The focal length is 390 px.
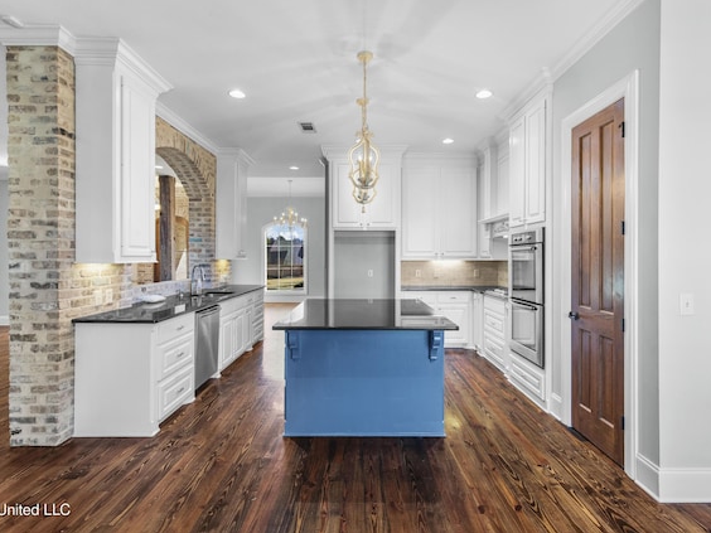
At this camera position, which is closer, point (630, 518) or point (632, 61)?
point (630, 518)

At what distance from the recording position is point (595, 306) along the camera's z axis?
2.79 meters

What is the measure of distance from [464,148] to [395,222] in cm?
146

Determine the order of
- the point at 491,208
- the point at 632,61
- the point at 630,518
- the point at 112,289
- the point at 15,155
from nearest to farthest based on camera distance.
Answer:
the point at 630,518 < the point at 632,61 < the point at 15,155 < the point at 112,289 < the point at 491,208

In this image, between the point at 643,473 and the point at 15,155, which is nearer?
the point at 643,473

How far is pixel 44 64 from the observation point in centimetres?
286

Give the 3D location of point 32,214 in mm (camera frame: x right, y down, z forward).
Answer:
(-2323, -372, 2867)

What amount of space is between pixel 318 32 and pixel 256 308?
4.16 m

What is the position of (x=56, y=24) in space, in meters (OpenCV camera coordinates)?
(-2.09, -1.69, 2.78)

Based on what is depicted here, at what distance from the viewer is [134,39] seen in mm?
2957

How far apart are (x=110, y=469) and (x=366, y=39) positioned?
3.43m

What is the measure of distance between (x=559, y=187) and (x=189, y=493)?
3.52 metres

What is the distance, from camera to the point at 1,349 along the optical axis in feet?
19.0

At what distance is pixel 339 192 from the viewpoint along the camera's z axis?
565 centimetres

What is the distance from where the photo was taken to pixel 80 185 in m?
3.04

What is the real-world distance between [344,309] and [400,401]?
89 centimetres

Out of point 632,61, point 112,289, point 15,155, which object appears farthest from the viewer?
point 112,289

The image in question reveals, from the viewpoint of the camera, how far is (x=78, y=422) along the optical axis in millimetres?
3018

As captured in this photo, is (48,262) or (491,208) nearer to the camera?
(48,262)

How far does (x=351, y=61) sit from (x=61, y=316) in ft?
9.63

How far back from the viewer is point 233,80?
3561 millimetres

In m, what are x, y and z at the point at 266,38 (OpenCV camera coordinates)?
(-0.65, -1.68, 2.89)

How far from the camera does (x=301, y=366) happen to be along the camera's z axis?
3.02 m
